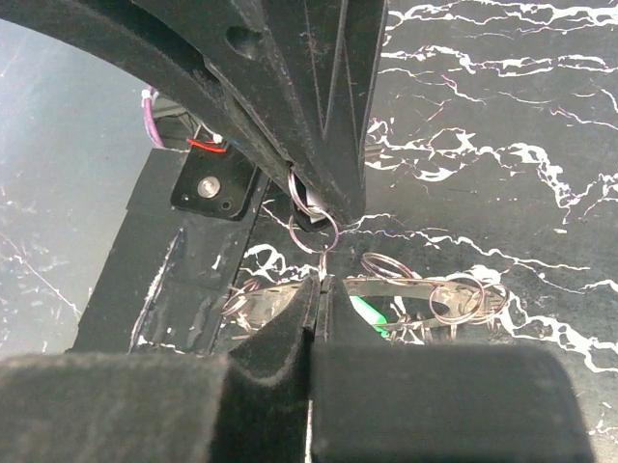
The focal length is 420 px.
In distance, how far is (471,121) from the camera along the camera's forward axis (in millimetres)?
337

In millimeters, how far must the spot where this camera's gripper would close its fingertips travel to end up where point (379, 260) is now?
171

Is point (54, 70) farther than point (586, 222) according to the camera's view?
Yes

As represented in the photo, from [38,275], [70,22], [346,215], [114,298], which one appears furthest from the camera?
[38,275]

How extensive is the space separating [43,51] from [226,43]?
526 millimetres

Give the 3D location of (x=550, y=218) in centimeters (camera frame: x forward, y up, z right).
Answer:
(29.2, 1.0, 17.8)

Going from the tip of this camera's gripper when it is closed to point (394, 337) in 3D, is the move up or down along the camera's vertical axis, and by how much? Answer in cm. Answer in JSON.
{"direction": "down", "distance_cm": 5.5}

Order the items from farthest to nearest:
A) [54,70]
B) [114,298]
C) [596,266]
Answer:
[54,70] → [114,298] → [596,266]

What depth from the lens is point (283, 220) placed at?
346 millimetres

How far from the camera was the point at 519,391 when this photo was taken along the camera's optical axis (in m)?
0.030

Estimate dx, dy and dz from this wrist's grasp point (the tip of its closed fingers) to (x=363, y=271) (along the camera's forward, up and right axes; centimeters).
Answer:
(16.4, -1.1, 3.7)

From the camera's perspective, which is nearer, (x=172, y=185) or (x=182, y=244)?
(x=182, y=244)

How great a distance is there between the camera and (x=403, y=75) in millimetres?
371

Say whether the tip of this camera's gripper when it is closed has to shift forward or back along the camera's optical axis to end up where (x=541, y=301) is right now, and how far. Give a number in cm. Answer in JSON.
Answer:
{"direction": "forward", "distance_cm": 12.4}

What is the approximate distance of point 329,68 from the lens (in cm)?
12.3

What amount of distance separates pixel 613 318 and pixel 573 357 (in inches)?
1.51

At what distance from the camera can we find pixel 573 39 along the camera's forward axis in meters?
0.342

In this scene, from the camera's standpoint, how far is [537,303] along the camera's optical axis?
274 millimetres

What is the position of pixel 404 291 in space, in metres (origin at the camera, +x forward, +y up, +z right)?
(0.300, -0.044, 0.070)

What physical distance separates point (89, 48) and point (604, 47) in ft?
1.294

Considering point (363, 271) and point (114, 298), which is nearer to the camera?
point (363, 271)

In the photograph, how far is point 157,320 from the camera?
1.126ft

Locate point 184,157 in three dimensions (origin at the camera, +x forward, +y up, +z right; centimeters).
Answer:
(39.5, 6.8, -11.3)

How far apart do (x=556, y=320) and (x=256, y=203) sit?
0.245 meters

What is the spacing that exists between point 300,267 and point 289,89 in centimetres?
23.1

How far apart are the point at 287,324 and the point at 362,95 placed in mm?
86

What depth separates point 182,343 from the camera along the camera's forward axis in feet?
1.087
